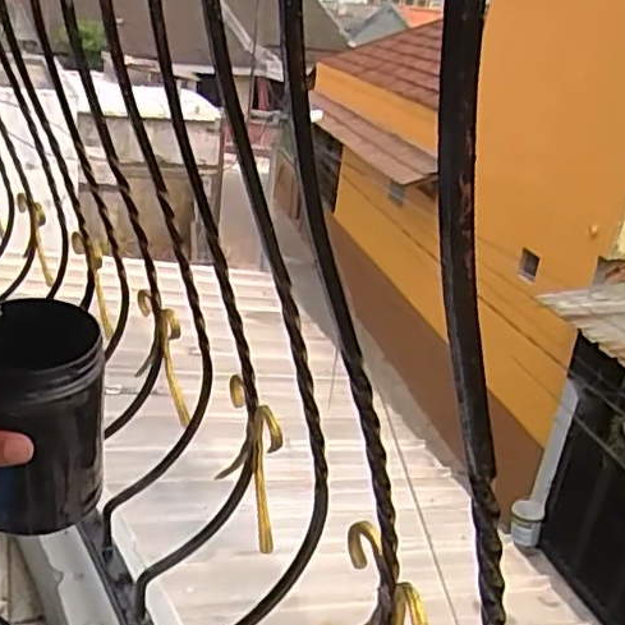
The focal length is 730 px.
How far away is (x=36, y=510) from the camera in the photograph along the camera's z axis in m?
0.453

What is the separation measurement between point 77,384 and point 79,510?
0.310 feet

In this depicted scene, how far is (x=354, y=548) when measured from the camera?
614 mm

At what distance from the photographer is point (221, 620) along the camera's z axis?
238.1 cm

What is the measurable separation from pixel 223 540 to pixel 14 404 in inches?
94.10

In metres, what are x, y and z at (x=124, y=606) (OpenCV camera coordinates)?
(-0.217, 0.340, 0.825)

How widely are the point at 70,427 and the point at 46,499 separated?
0.058m

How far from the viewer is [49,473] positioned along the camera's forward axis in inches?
17.35

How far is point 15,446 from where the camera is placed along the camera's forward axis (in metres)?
0.406

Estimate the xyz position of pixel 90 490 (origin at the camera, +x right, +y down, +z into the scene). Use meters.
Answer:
(-0.141, 0.113, 0.451)

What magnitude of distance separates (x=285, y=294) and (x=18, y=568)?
2.638ft

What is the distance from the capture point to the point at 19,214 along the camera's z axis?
1352mm

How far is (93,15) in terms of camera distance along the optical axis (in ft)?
3.226

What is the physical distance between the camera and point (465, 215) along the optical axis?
28.9 centimetres

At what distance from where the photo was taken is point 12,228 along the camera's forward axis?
1.380 m

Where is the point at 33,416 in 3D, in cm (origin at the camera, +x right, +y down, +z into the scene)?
(-16.3, 6.1, 41.4)
